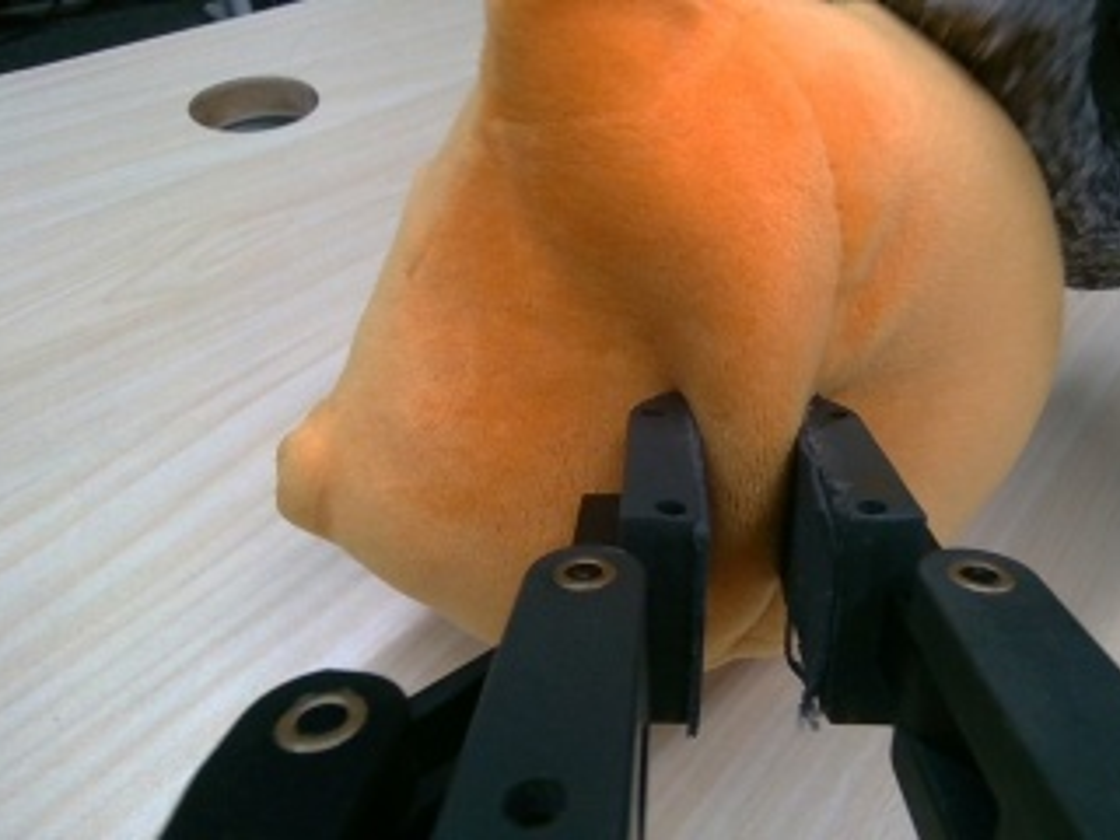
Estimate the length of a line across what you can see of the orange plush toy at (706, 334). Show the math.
Actual size ≈ 10.2 cm
Edge pixels: (410, 197), (1004, 473)
Size in the image = sqrt((1004 - 410)^2 + (473 - 197)^2) = 655 px
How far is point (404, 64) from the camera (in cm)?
34.8
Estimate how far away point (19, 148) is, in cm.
27.5
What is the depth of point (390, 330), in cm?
10.8
